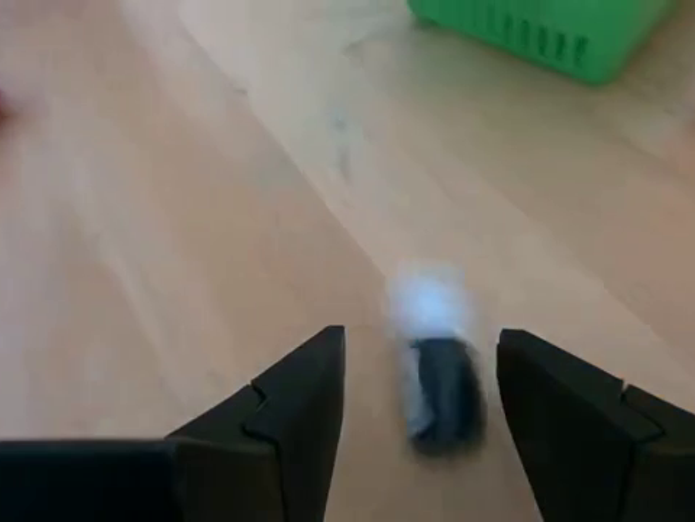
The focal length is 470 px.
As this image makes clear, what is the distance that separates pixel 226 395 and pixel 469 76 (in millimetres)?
142

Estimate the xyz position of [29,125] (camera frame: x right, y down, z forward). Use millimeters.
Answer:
(-140, -60, 214)

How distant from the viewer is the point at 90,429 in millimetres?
134

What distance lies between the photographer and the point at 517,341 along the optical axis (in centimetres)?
9.4

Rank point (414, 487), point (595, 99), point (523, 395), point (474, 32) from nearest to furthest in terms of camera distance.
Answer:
1. point (523, 395)
2. point (414, 487)
3. point (595, 99)
4. point (474, 32)

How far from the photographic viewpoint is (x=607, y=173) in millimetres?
143

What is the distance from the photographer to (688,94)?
153mm

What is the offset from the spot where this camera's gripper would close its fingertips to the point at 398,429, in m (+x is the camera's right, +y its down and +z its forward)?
(-0.004, 0.023, 0.009)

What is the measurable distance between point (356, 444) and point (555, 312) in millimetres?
63

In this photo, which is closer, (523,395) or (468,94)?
(523,395)

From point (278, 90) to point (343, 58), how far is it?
0.101ft

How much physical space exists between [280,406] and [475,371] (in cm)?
6.8

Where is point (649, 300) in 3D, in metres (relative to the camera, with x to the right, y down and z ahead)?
(0.081, 0.011, 0.120)

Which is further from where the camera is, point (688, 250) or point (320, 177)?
point (320, 177)

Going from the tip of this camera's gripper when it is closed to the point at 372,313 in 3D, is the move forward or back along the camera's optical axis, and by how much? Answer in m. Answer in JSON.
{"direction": "forward", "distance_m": 0.027}

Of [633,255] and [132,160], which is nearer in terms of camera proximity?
[633,255]

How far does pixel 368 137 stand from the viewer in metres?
0.171

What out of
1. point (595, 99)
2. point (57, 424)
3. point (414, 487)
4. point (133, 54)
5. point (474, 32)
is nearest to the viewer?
point (414, 487)

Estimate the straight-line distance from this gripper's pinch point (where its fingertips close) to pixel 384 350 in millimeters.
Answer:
22

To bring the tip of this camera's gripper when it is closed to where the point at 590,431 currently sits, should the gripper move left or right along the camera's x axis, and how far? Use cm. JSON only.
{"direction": "right", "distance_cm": 1.8}

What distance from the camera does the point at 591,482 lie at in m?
0.066

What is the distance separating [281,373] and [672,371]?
9.7cm

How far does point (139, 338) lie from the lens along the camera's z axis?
14.6 cm

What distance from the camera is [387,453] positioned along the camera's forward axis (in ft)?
0.377

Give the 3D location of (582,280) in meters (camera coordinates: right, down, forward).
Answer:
(0.066, 0.005, 0.127)

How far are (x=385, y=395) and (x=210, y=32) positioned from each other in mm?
192

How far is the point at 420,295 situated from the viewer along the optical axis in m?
0.135
